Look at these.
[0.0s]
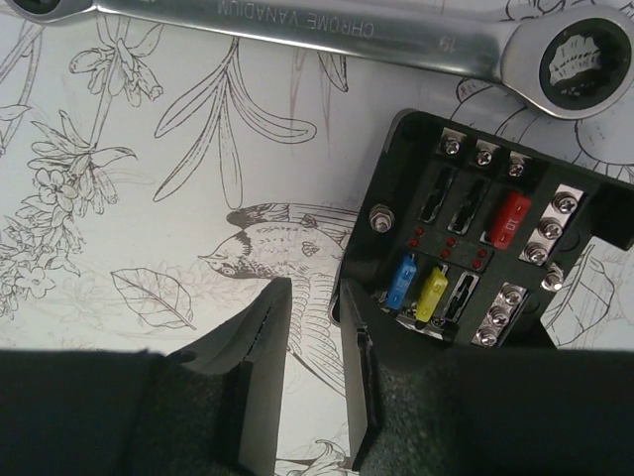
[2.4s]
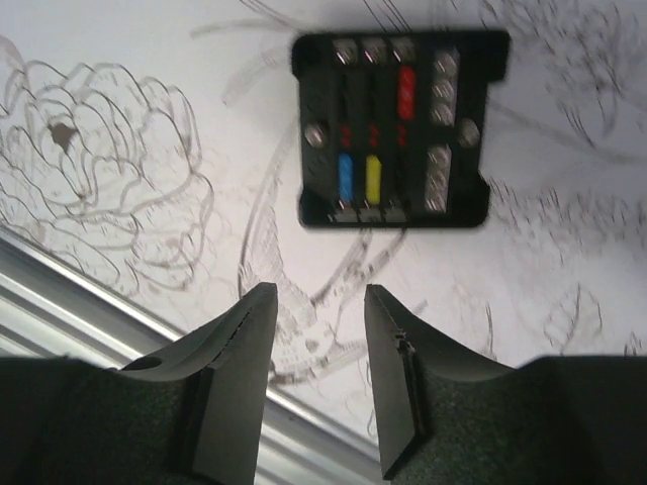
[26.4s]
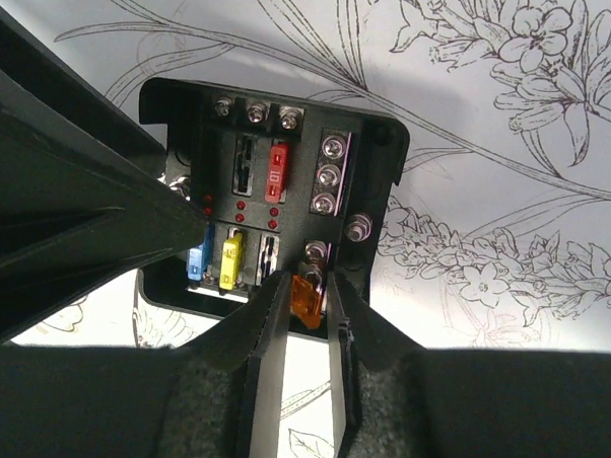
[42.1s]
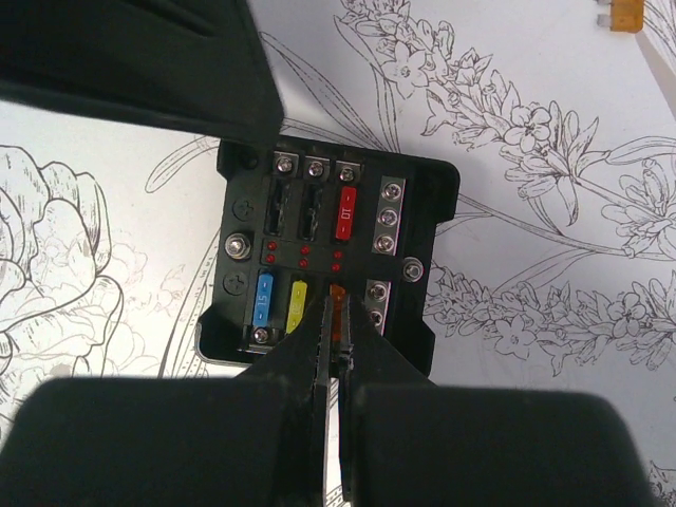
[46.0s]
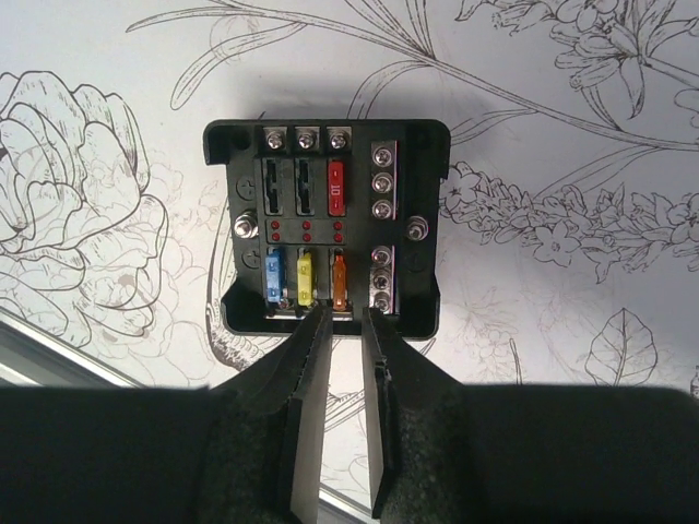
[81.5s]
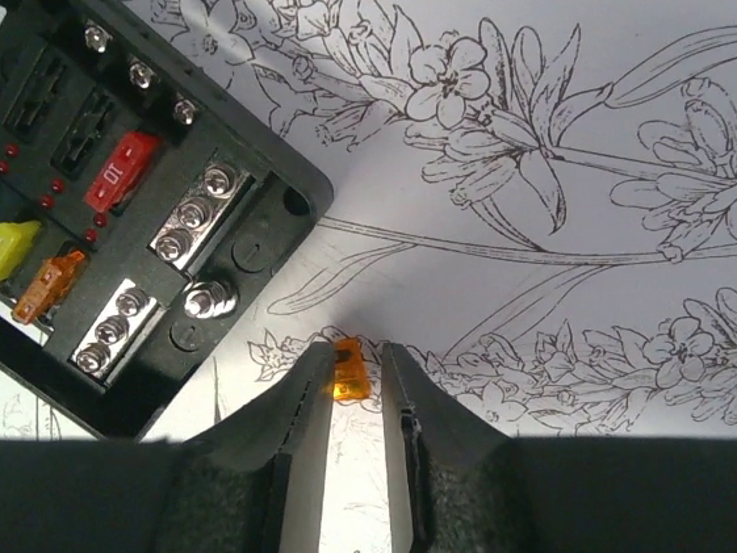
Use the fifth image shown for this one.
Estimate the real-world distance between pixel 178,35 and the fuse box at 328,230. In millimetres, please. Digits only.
102

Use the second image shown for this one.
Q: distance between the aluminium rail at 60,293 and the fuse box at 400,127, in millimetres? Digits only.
233

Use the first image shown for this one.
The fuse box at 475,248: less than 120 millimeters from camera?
No.

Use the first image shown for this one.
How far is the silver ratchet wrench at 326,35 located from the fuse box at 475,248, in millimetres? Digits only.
98

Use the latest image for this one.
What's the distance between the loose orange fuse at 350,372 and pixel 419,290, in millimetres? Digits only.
31

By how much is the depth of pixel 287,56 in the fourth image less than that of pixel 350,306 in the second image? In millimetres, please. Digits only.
65

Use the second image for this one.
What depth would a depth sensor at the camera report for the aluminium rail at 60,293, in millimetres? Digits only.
252

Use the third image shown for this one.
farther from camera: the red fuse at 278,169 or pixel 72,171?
red fuse at 278,169

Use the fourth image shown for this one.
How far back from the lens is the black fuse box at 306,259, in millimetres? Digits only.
157

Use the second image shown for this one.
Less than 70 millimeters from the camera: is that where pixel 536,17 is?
No.

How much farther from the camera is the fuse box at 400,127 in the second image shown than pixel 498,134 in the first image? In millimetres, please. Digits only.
24

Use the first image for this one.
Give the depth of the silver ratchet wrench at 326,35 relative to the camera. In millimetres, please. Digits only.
141

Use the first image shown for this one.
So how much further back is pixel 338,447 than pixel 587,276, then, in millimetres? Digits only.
55

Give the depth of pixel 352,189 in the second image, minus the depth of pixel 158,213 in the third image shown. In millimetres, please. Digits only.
67

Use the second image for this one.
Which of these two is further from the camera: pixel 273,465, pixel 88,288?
pixel 273,465

